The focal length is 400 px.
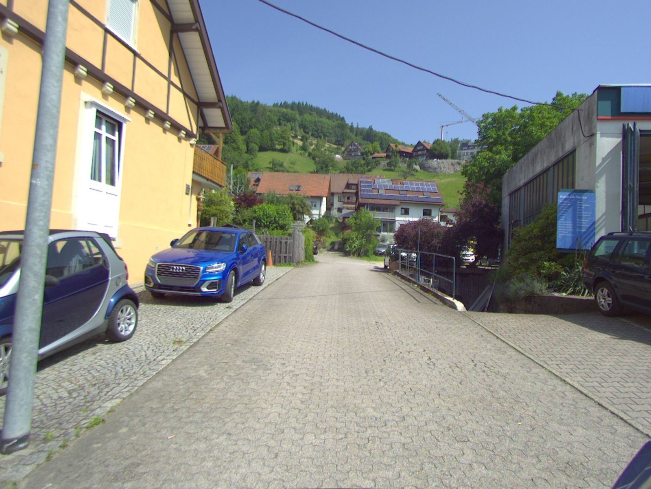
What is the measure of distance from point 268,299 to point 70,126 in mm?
5251

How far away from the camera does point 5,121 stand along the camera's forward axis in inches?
270

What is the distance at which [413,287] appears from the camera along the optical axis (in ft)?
39.5

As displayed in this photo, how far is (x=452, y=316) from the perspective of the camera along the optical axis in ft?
61.2

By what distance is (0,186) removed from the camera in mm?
6849

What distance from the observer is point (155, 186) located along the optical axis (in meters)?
11.1

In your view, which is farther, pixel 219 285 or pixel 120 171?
pixel 120 171

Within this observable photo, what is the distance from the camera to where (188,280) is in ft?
26.5

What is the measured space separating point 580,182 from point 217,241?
1032 centimetres

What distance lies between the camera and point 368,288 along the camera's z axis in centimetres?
1163

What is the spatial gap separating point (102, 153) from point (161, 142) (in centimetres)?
239

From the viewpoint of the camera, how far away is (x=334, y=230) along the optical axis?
78683 millimetres

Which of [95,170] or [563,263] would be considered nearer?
[95,170]

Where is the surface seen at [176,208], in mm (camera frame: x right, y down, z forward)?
(-4423, -1025, 12118)

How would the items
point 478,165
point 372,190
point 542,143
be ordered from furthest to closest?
point 372,190
point 478,165
point 542,143

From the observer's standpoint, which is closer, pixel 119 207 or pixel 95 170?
pixel 95 170

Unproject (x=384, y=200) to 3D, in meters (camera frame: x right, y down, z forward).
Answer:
(10.33, -7.37, 69.65)

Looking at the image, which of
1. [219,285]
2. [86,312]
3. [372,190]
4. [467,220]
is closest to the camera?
[86,312]

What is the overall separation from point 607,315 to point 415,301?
374cm

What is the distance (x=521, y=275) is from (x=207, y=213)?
21.5m

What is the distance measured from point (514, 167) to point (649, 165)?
489 centimetres

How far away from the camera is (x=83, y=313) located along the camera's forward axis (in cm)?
507

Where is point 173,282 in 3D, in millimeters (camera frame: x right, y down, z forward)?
(-2980, 710, 8067)
